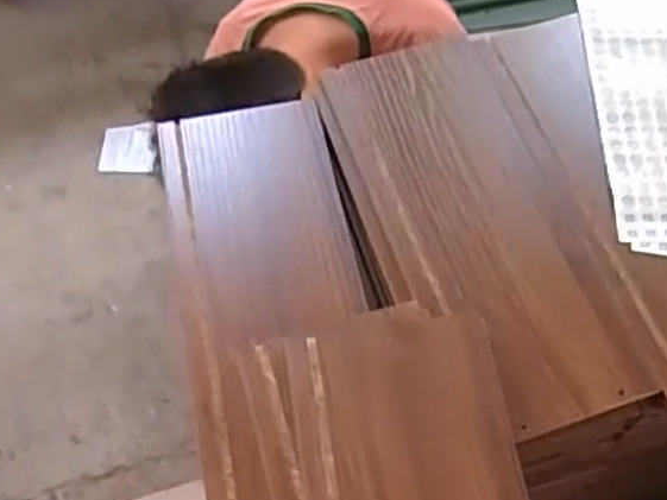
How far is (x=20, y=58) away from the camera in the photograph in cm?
202.3

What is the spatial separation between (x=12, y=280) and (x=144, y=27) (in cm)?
74.2

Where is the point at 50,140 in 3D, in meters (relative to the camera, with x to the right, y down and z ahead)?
(-0.608, -0.235, 1.878)

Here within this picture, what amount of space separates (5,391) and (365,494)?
122.4 cm

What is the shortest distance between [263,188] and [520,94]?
0.657 feet

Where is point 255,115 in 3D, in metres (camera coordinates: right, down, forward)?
(-0.057, -0.098, 0.634)

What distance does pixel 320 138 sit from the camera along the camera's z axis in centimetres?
61.9

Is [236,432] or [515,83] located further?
[515,83]

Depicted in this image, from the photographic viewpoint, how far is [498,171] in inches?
23.03

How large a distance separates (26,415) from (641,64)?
48.22 inches

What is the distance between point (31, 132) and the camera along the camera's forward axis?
190.2cm

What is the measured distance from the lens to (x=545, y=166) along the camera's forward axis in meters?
0.591

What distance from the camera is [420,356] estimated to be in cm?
49.0

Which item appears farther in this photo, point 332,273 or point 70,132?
point 70,132

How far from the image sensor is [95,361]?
155.0 centimetres

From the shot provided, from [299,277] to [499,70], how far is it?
0.743ft

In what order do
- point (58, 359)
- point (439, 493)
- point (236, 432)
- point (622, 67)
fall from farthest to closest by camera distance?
point (58, 359), point (622, 67), point (236, 432), point (439, 493)

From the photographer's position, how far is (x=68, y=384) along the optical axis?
1528mm

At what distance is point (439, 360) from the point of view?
489mm

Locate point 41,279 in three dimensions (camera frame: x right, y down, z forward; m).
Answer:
(-0.552, 0.056, 1.652)

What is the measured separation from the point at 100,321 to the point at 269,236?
1.094m

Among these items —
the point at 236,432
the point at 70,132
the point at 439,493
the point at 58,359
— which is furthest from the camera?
the point at 70,132

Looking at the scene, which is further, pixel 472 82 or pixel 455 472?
pixel 472 82
